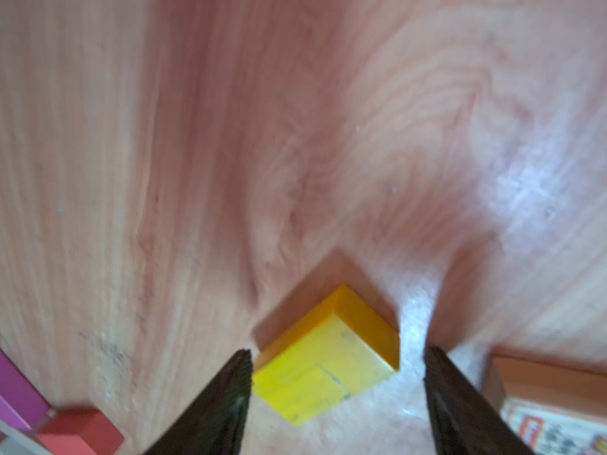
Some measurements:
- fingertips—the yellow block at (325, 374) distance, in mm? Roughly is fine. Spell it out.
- seven millimetres
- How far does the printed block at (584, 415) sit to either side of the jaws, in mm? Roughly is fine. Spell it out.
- right by seventy millimetres
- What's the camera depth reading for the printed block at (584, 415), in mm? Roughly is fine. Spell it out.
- seventy-six millimetres
